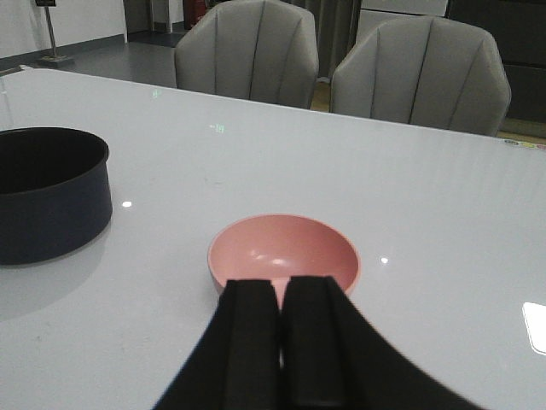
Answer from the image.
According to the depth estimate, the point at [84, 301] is thirty-nine centimetres from the camera.
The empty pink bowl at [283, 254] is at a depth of forty-two centimetres.
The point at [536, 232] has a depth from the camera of fifty-four centimetres.
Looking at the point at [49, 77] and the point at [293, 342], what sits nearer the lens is the point at [293, 342].
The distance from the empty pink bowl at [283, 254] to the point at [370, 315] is ten centimetres.
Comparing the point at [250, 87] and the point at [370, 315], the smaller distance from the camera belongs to the point at [370, 315].
